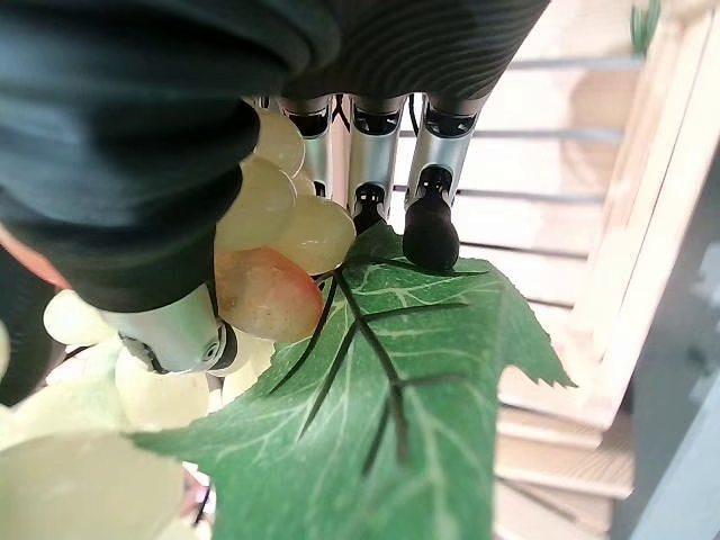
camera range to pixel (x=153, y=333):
0.077 m
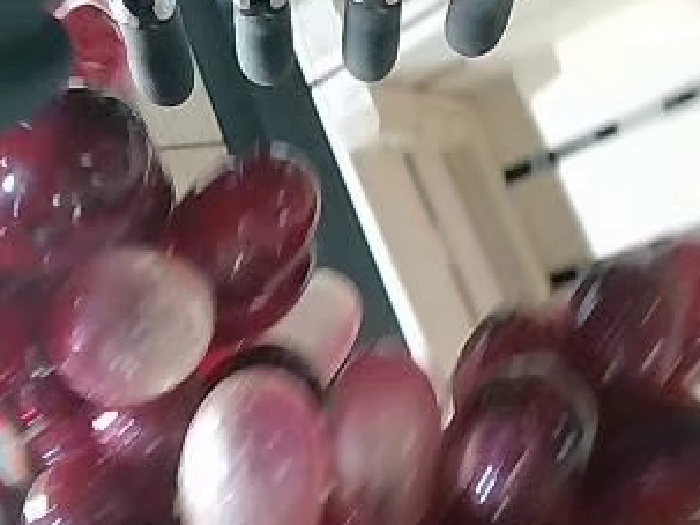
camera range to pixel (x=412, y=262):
0.409 m
